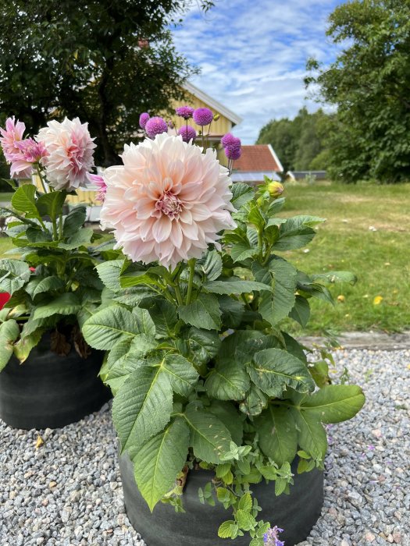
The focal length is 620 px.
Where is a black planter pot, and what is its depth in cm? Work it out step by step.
Position in the image: (212, 517)
Opposite edges: (127, 514), (321, 508)
Apparent size = √((321 - 127)² + (514 - 508)²) = 194 px
Actual size ≈ 34.9 cm
Depth = focal length · actual size / apparent size = 620 · 34.9 / 194 = 111.5 cm
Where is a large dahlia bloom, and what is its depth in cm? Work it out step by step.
Position in the image: (166, 200)
Opposite edges: (104, 227), (227, 172)
Apparent size = √((227 - 104)² + (227 - 172)²) = 135 px
Actual size ≈ 20.7 cm
Depth = focal length · actual size / apparent size = 620 · 20.7 / 135 = 95.1 cm
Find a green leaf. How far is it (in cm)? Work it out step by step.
Position in the image: (161, 462)
Opposite edges: (144, 498), (181, 419)
Apparent size = √((181 - 144)² + (498 - 419)²) = 87 px
Actual size ≈ 14.9 cm
Depth = focal length · actual size / apparent size = 620 · 14.9 / 87 = 106.2 cm
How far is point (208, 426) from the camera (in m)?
1.076
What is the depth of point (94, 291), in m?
1.355
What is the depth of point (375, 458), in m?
1.309
